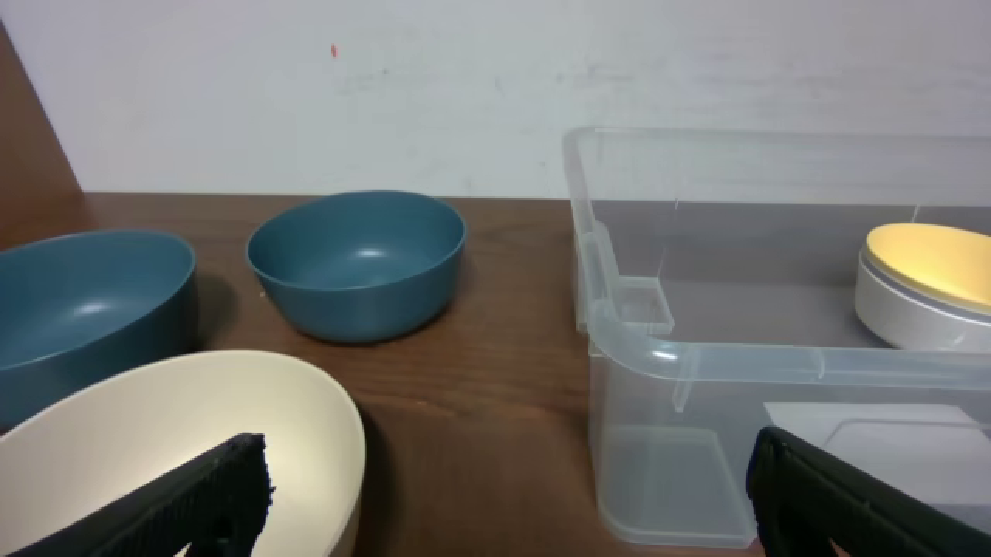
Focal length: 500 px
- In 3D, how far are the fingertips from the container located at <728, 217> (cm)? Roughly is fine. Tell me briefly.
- About 37 cm.
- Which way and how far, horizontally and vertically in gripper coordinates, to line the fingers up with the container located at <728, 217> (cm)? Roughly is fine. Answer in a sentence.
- To line the gripper up with the container located at <728, 217> in its own frame, it should move 19 cm to the right and 6 cm down.
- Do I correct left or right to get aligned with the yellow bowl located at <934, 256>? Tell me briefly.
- Easy: right.
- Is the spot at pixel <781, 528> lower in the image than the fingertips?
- Yes.
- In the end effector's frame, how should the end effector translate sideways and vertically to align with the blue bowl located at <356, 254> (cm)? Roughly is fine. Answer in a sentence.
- It's 13 cm to the left and 11 cm down.
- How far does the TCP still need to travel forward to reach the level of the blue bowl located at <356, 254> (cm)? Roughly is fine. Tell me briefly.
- About 36 cm.
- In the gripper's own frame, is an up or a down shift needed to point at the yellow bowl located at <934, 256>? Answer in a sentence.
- Shift down.
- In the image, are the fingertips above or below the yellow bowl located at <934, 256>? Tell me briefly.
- The fingertips appear below the yellow bowl located at <934, 256> in the image.
